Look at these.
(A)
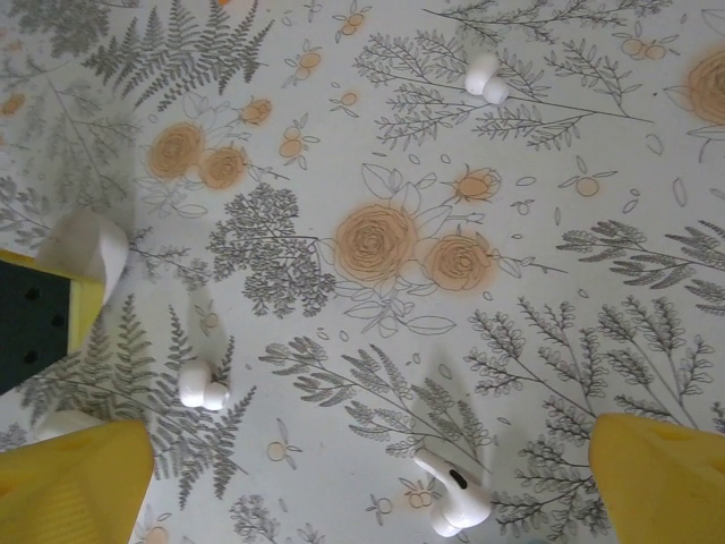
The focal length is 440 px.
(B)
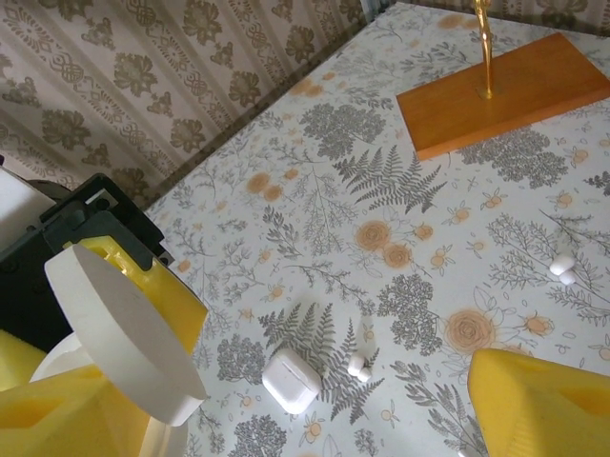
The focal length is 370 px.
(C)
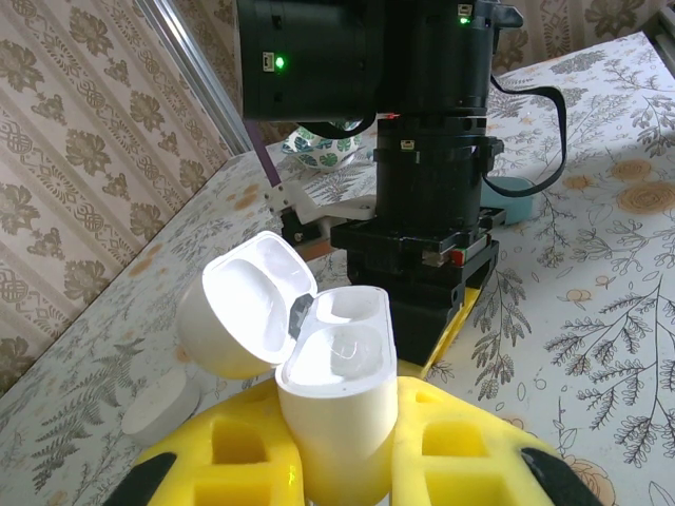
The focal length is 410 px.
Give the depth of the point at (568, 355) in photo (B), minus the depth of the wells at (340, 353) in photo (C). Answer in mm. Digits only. 215
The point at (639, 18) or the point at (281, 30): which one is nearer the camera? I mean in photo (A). point at (639, 18)
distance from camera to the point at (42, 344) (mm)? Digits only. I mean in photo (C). 536
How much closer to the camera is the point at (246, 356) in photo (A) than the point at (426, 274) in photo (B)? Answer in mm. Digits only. 167
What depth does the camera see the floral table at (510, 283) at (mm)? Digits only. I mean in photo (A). 189
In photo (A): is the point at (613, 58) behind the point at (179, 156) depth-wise nope
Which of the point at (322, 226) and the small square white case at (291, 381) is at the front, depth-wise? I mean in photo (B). small square white case at (291, 381)
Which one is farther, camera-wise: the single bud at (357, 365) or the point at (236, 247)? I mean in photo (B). point at (236, 247)
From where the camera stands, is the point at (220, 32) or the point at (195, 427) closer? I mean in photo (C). point at (195, 427)
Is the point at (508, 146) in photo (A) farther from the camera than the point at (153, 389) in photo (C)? nope
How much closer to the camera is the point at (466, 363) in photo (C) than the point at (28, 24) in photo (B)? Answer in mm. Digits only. 245
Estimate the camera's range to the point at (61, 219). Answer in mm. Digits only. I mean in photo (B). 152
